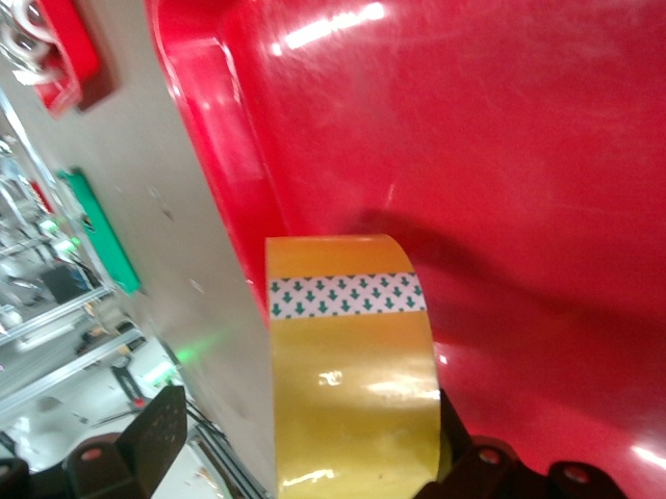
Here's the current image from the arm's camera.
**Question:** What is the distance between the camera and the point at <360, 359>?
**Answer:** ~117 mm

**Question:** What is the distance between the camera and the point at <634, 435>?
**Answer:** ~136 mm

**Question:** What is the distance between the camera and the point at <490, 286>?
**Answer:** ~154 mm

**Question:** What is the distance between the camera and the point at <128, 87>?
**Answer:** ~372 mm

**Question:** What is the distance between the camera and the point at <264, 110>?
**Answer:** ~215 mm

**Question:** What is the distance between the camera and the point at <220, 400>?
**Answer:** ~862 mm

